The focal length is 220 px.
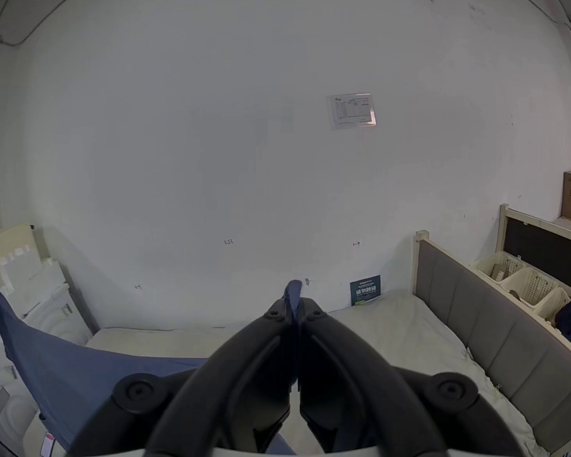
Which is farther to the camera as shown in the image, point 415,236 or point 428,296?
point 415,236

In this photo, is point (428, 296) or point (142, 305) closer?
point (428, 296)

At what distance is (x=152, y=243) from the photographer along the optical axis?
1.03 metres

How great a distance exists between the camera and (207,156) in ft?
3.02

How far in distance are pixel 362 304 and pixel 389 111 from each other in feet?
3.29

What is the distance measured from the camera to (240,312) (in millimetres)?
1146

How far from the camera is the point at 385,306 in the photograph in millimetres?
1028

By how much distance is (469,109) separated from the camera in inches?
33.33

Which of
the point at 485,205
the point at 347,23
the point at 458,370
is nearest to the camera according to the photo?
the point at 458,370

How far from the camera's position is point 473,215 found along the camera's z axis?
1035mm

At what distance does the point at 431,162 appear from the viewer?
0.94 meters

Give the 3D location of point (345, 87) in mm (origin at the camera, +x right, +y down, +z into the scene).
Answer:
(270, -633, 842)

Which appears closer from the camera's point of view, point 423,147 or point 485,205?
point 423,147

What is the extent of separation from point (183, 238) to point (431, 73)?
155.5 centimetres

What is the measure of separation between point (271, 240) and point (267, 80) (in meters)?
0.73

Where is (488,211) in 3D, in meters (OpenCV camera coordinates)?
(1.310, -0.081, 1.030)

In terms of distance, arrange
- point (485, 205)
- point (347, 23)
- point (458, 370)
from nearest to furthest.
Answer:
point (458, 370), point (347, 23), point (485, 205)

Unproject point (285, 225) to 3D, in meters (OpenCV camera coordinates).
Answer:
(-0.002, -0.011, 1.022)

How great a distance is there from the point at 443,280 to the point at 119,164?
1.64 m

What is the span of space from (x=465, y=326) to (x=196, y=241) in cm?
123.8

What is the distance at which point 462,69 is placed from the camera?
0.77 metres

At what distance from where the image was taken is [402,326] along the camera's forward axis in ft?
2.75

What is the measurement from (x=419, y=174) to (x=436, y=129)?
10.58 inches
